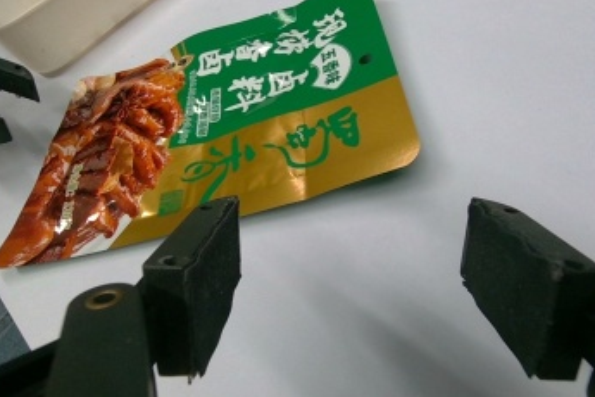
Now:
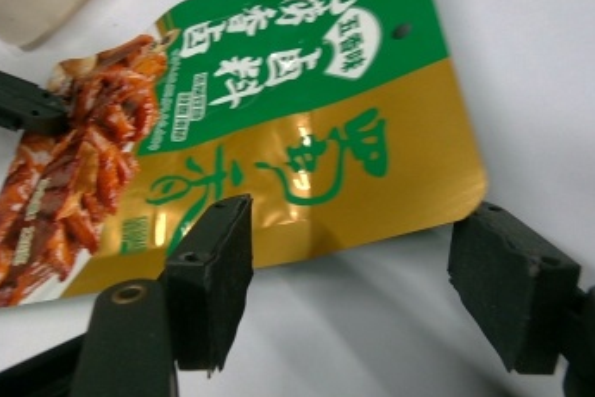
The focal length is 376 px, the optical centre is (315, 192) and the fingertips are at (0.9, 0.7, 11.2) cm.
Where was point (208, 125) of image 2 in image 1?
[225, 124]
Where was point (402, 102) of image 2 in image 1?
[368, 102]
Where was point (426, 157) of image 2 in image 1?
[385, 129]
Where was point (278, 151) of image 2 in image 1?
[280, 136]
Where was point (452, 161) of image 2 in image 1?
[399, 134]
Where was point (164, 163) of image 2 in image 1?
[192, 152]
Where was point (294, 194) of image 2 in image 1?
[293, 161]
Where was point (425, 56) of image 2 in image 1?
[382, 74]
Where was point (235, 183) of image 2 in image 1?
[249, 159]
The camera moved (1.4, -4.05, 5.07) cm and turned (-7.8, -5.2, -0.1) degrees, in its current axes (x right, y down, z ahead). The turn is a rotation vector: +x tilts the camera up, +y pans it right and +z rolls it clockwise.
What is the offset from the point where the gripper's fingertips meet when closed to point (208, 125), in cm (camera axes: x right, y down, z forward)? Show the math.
Same point in image 1: (225, 124)
Lens distortion: small
With the camera's turn undone = (225, 124) rotated by (7.8, 5.2, 0.1) degrees = (258, 71)
Parallax in y = 71 - 125 = -54 px
Pixels from centre = 71 - 192 = -121 px
Depth = (focal length * move down - pixels from centre * move ahead) / parallax = (376 * (-4.05) - (-121) * 5.07) / (-54) = (-1522.8 - (-613.47)) / (-54) = -909.33 / (-54) = 16.8 cm
Right of the camera = (x - centre x) * depth / focal length = (208 - 315) * 16.8 / 376 = -4.8 cm
Down from the camera = (y - centre y) * depth / focal length = (125 - 192) * 16.8 / 376 = -3.0 cm
Offset = (right, down, depth) - fingertips = (-4.8, -3.0, 16.8) - (0.9, 0.7, 11.2) = (-5.7, -3.7, 5.6) cm
Between the fingers? no
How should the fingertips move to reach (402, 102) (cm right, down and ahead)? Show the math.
Same point in image 1: (368, 102)
Lens distortion: small
With the camera's turn undone = (368, 102) rotated by (7.8, 5.2, 0.1) degrees = (407, 44)
Parallax in y = 44 - 102 = -58 px
Pixels from centre = 44 - 192 = -148 px
Depth = (focal length * move down - pixels from centre * move ahead) / parallax = (376 * (-4.05) - (-148) * 5.07) / (-58) = (-1522.8 - (-750.36)) / (-58) = -772.44 / (-58) = 13.3 cm
Right of the camera = (x - centre x) * depth / focal length = (402 - 315) * 13.3 / 376 = 3.1 cm
Down from the camera = (y - centre y) * depth / focal length = (102 - 192) * 13.3 / 376 = -3.2 cm
Offset = (right, down, depth) - fingertips = (3.1, -3.2, 13.3) - (0.9, 0.7, 11.2) = (2.2, -3.9, 2.1) cm
Between the fingers? no
